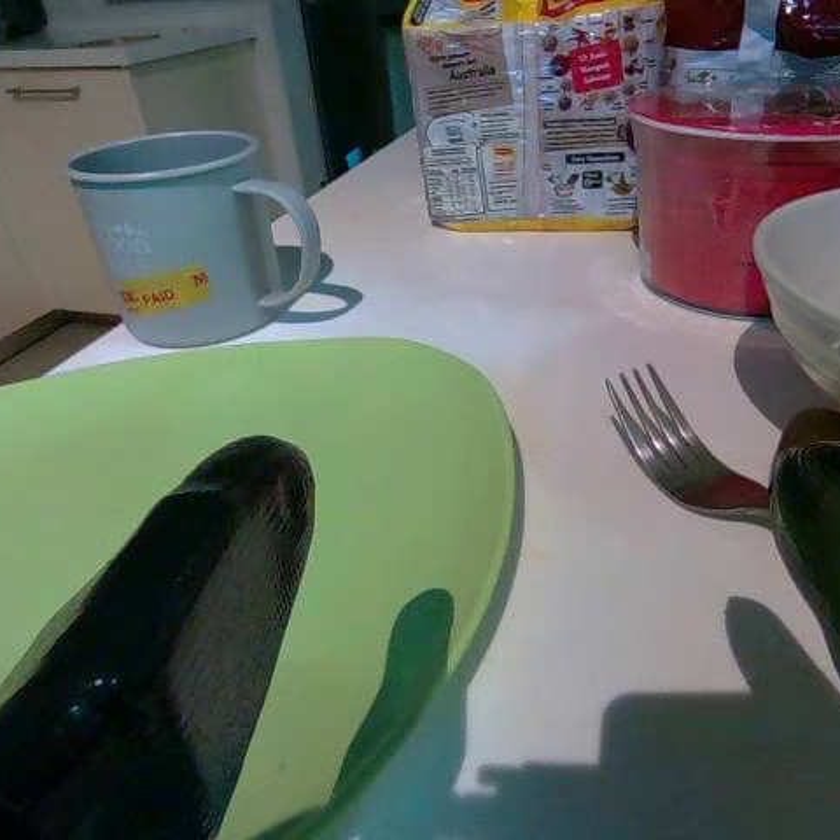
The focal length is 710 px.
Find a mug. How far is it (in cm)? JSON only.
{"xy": [170, 202], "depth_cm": 28.0}
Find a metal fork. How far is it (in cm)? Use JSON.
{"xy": [653, 427], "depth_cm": 23.8}
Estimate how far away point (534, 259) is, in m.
0.386
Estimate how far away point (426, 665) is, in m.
0.159
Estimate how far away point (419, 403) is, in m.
0.248
